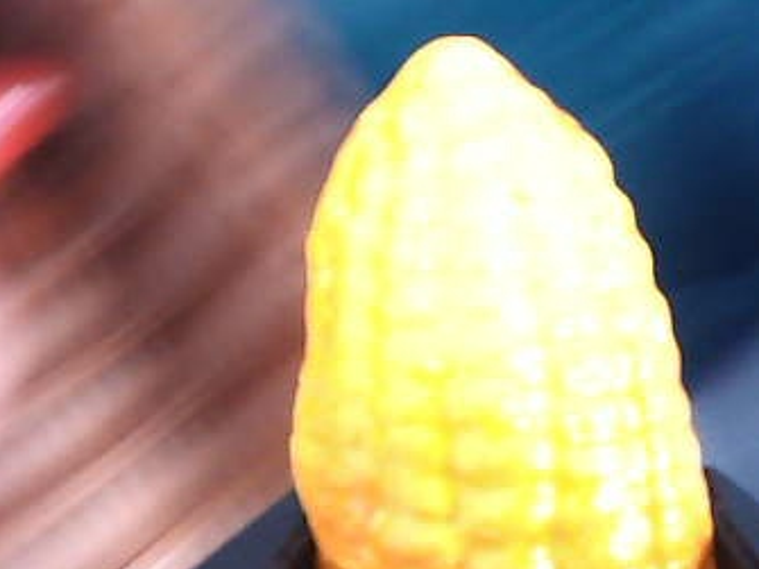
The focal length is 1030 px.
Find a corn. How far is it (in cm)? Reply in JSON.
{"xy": [506, 481], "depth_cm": 9.6}
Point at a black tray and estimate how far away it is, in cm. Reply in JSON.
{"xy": [683, 48], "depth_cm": 32.1}
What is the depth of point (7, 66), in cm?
23.5
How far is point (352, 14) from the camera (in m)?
0.288
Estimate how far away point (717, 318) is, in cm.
30.7
